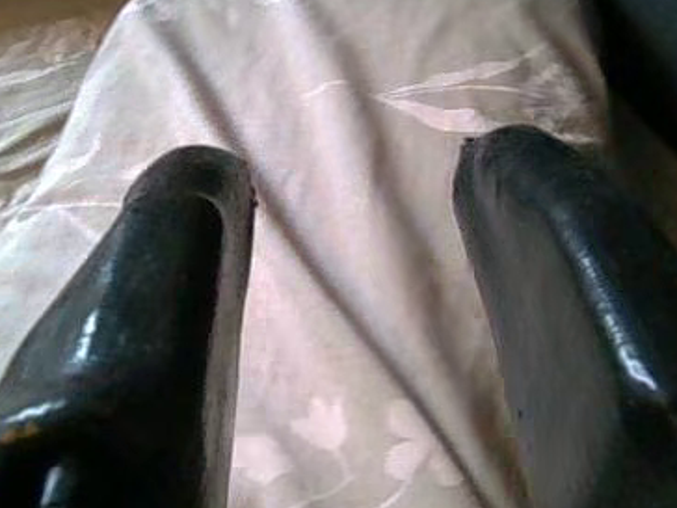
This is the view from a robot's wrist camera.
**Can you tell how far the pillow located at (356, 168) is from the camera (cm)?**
Roughly 38.1 centimetres from the viewpoint.

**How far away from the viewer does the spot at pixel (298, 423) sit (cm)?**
Around 29.7 centimetres.

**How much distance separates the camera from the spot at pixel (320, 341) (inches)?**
12.6 inches or so.

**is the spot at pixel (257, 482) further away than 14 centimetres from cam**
yes

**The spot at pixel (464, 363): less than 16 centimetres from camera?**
no

